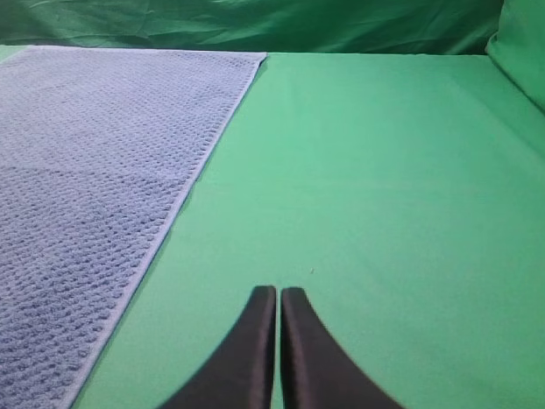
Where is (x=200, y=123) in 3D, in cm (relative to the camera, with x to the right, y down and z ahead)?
(-8.0, -9.1, 48.0)

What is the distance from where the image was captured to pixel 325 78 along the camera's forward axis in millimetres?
575

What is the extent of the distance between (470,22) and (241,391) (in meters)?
0.701

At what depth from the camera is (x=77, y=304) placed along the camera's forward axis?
11.41 inches

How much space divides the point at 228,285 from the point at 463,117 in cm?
33.3

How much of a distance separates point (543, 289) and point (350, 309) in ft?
0.419

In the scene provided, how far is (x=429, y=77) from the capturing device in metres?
0.565

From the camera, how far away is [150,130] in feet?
1.559

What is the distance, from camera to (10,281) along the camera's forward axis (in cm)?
30.7

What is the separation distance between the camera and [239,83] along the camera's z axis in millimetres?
571

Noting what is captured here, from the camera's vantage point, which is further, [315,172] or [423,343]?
[315,172]

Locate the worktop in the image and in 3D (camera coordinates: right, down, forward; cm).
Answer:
(390,169), at (10.9, -3.3, 40.0)

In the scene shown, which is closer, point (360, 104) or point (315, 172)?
point (315, 172)

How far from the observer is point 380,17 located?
64.7cm

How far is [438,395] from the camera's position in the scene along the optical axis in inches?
9.17

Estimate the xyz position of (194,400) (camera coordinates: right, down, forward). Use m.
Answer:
(-0.012, 0.030, 0.068)

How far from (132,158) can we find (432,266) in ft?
0.961

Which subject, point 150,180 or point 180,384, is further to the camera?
point 150,180
